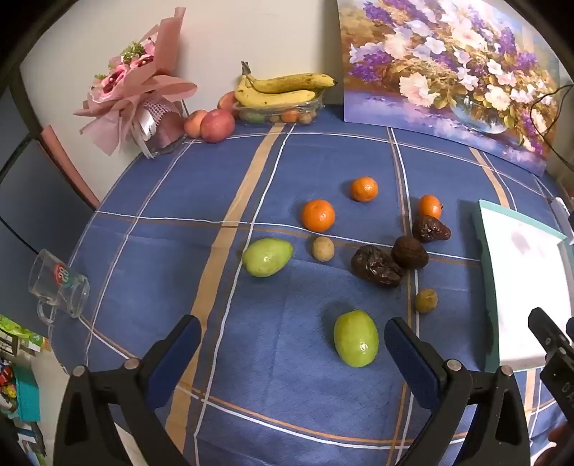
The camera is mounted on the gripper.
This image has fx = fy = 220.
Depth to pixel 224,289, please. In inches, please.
9.2 inches
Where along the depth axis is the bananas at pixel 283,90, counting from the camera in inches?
14.3 inches
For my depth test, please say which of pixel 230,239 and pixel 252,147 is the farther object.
pixel 252,147
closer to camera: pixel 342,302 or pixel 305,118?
pixel 342,302
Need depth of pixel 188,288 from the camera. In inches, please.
9.5 inches
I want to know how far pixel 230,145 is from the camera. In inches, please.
15.2 inches
